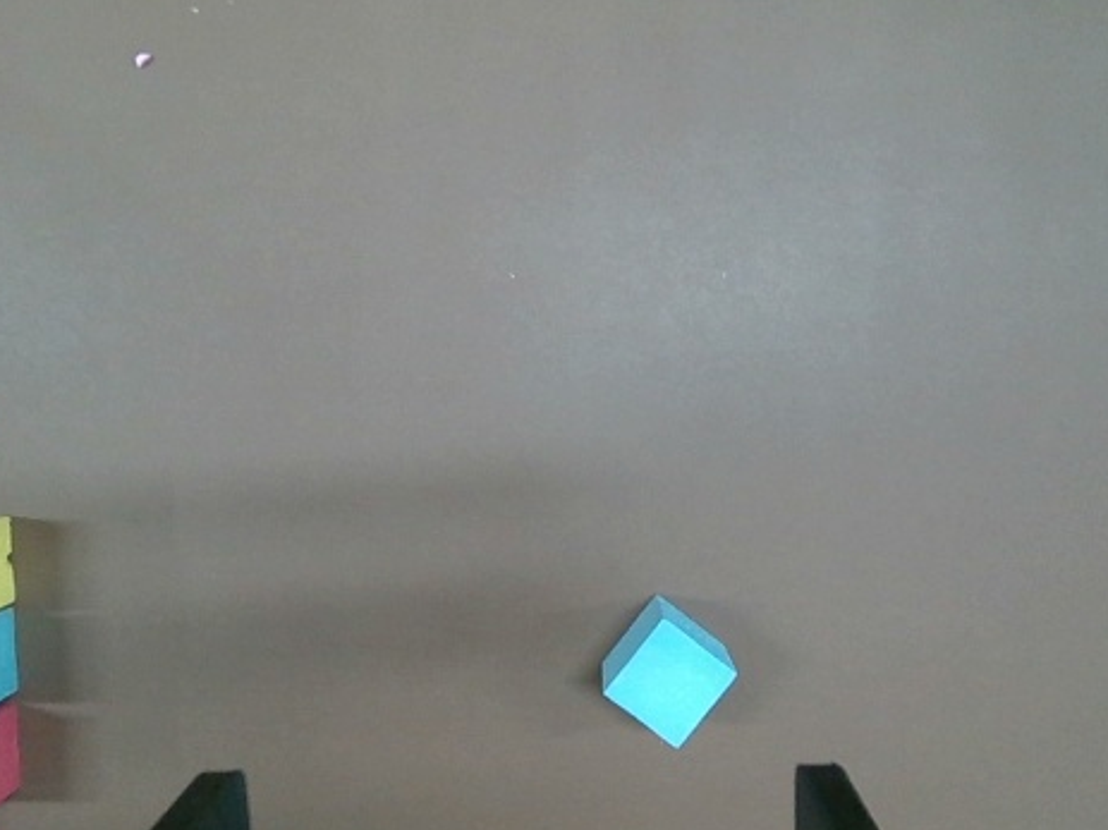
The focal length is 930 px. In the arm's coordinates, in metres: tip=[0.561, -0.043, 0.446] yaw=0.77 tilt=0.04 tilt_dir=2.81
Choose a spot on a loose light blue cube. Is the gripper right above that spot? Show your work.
Loose light blue cube: pixel (668, 673)
Going straight down, the gripper lands at: (576, 476)
Offset right in the picture: about 0.055 m
Offset up in the picture: about -0.114 m
Picture right, in the arm's axes = (cos(yaw), sin(yaw)) = (cos(0.77), sin(0.77)) = (0.718, 0.696)
Picture up, in the arm's axes = (-sin(yaw), cos(yaw)) = (-0.696, 0.718)
Move = offset right * picture right + offset up * picture up = 0.055 * (0.718, 0.696) + (-0.114) * (-0.696, 0.718) = (0.119, -0.044) m
Target = tip + move = (0.561, -0.043) + (0.119, -0.044) = (0.680, -0.087) m
Length of the move = sqrt(0.119^2 + (-0.044)^2) = 0.127 m
Lined up (within 0.02 m)? 0.127 >= 0.02, so no
